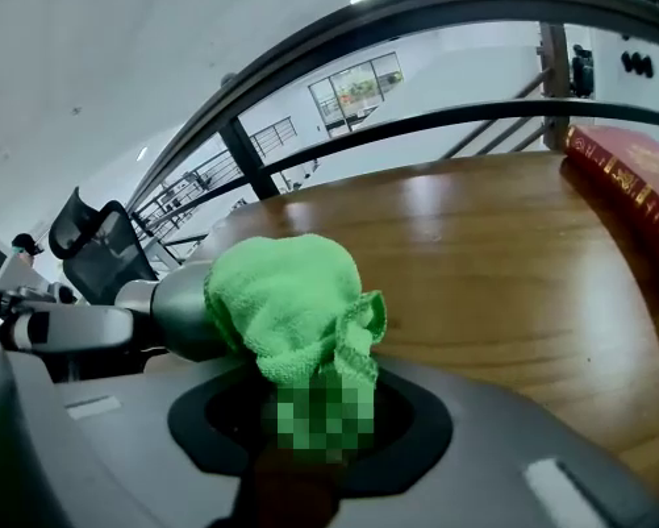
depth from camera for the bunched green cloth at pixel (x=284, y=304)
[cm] Its depth is about 8.2 centimetres.
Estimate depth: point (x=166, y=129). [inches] Estimated at 116.7 inches.
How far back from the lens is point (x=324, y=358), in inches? I'd say 3.2 inches.
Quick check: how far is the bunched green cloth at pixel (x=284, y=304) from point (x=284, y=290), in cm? Somewhere around 0.7 centimetres.
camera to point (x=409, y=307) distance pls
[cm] Looks like 14.6 centimetres.
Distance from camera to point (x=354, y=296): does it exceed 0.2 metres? no
